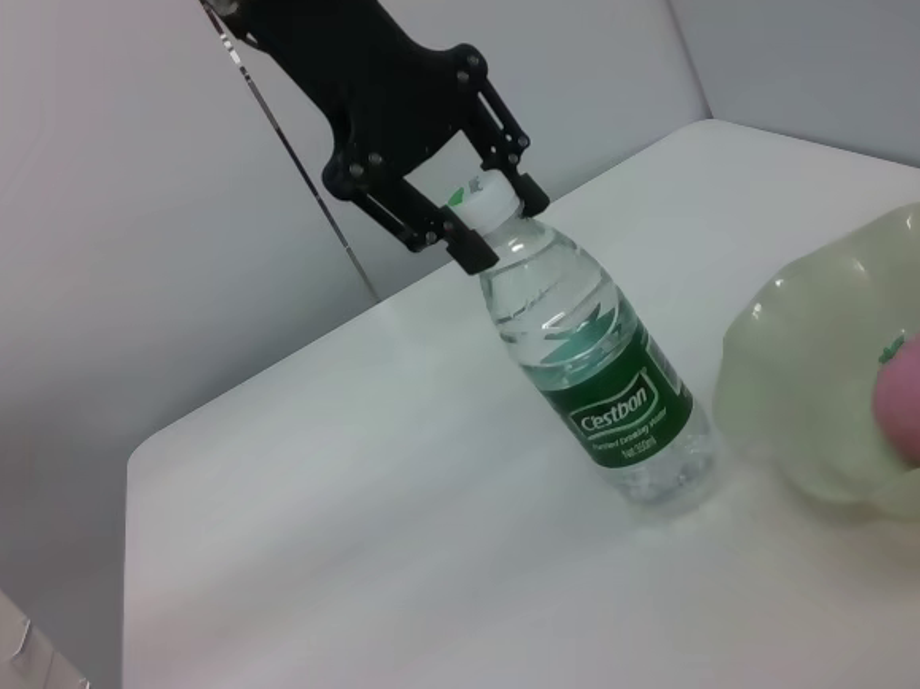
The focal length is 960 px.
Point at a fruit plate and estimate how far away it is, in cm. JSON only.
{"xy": [801, 364], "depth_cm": 49.0}
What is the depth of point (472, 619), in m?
0.474
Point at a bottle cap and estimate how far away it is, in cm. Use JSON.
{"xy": [487, 204], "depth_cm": 40.8}
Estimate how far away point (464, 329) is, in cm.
74.4
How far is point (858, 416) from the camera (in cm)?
46.8
